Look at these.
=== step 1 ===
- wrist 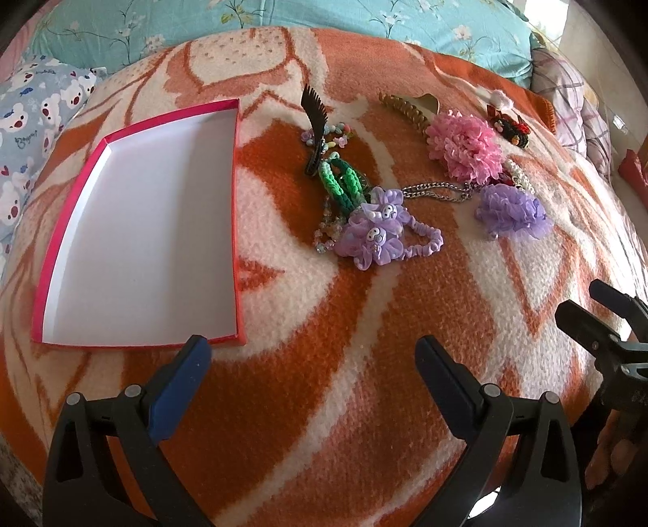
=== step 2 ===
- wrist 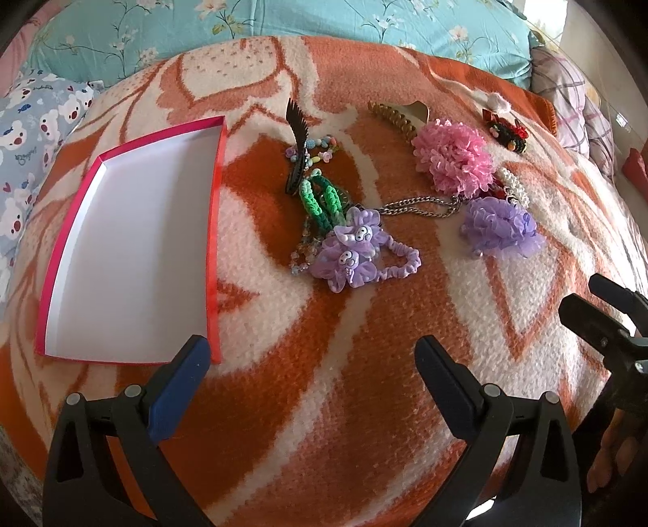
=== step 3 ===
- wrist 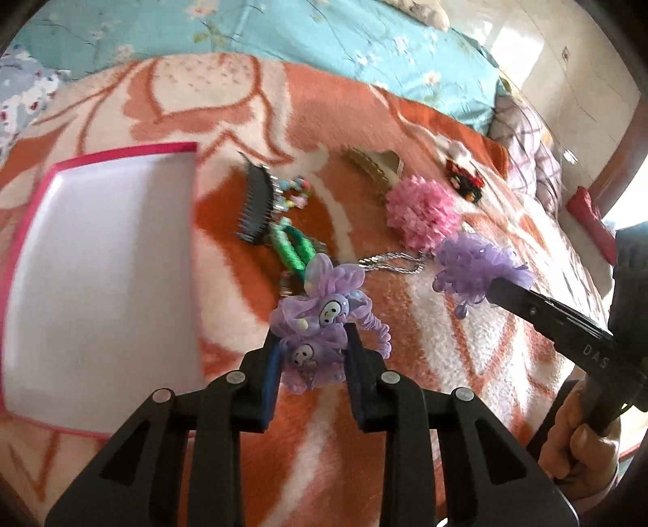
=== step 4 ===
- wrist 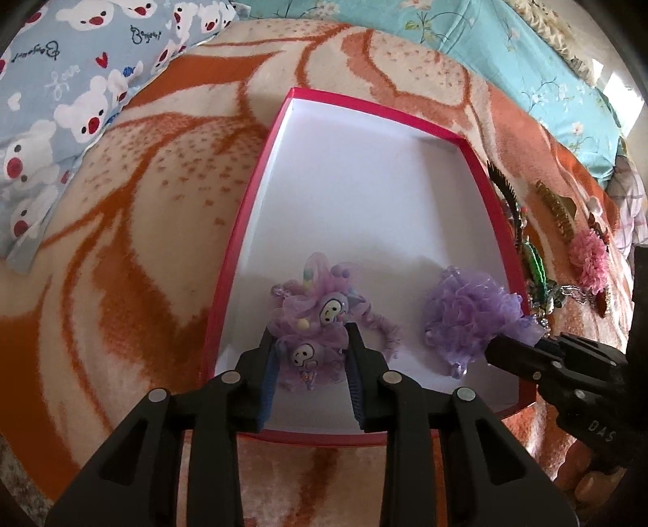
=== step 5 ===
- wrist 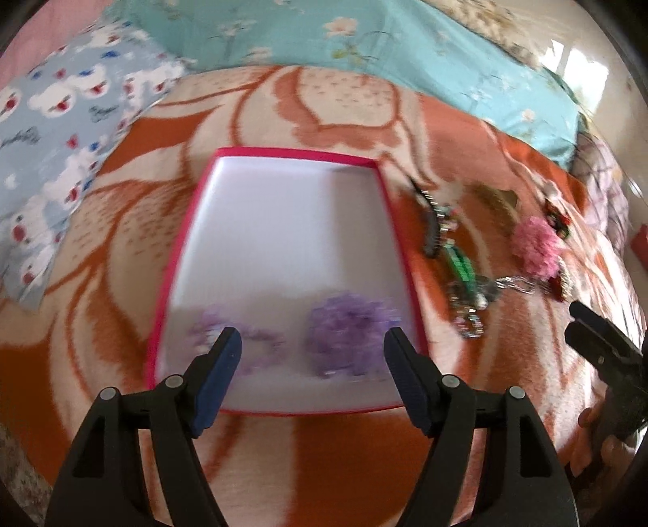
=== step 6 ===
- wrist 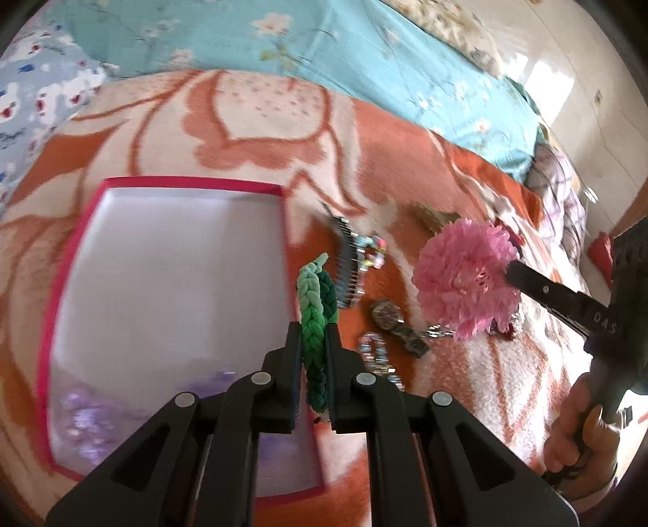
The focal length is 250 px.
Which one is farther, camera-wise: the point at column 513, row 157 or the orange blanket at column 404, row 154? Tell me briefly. I'd go with the point at column 513, row 157.
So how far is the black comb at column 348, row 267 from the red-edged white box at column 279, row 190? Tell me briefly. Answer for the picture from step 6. Estimated: 0.11m.
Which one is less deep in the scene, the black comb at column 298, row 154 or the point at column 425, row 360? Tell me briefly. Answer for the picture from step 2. Pretty sure it's the point at column 425, row 360.
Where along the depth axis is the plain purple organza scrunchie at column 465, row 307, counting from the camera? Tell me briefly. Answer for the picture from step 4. Close to 0.12m.
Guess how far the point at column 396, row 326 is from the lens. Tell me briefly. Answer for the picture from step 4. I'd say 0.14m.
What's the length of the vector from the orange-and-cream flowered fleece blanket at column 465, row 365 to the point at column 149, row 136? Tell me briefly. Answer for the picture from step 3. About 0.47m apart.
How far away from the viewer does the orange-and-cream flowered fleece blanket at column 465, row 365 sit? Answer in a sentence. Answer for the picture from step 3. The orange-and-cream flowered fleece blanket at column 465, row 365 sits about 0.19m away.
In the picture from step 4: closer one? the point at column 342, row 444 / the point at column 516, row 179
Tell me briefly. Going with the point at column 342, row 444.
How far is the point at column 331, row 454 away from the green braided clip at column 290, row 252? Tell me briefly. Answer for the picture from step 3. I'd say 0.18m.
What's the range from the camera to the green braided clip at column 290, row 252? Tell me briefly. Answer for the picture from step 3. Looks like 0.23m.
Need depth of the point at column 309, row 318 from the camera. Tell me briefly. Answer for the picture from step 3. The camera is 0.11m from the point at column 309, row 318.
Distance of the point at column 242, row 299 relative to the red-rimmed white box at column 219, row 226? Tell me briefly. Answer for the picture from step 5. About 0.09m, straight-line.
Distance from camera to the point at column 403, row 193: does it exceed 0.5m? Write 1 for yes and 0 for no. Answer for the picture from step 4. 0
